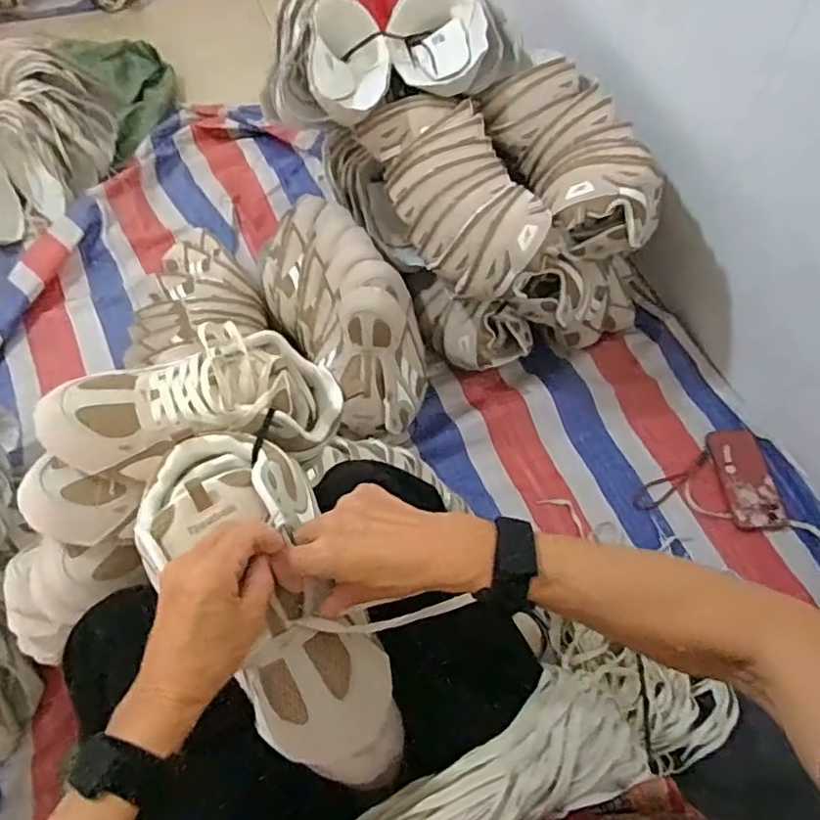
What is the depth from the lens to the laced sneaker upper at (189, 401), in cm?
54.7
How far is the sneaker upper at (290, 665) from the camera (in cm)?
44.5
